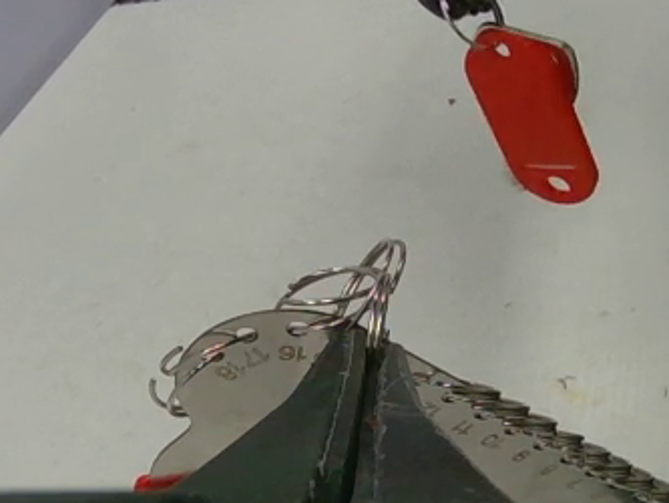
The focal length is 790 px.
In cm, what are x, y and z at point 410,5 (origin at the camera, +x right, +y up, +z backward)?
(6.7, 21.5, -69.1)

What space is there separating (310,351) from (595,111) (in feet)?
1.404

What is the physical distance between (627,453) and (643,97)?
10.20 inches

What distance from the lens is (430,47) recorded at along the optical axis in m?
0.638

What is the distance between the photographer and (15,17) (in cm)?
83.3

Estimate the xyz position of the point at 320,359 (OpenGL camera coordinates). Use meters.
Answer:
(-0.002, -0.018, -0.131)

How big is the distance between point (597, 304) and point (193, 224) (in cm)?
30.7

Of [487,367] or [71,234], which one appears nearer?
[487,367]

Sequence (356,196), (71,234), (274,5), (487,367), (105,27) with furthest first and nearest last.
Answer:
(105,27) > (274,5) > (71,234) > (356,196) > (487,367)

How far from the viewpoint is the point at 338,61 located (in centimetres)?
67.2

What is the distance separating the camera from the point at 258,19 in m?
0.773

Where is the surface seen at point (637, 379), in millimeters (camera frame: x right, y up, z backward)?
(152, -64, -383)

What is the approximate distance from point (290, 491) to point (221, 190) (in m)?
0.543

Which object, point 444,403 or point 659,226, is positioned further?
point 659,226

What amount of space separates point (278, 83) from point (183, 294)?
227mm

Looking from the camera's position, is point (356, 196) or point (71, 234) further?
point (71, 234)

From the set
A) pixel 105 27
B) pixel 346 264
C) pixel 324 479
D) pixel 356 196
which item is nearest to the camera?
pixel 324 479

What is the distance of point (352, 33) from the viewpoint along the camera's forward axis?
0.694 metres

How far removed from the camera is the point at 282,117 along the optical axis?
0.646 metres

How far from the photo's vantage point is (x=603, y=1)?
0.598 meters

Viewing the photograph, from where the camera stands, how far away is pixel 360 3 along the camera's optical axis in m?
0.725

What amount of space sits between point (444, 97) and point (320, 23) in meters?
0.192

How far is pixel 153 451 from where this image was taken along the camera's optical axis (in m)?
0.467
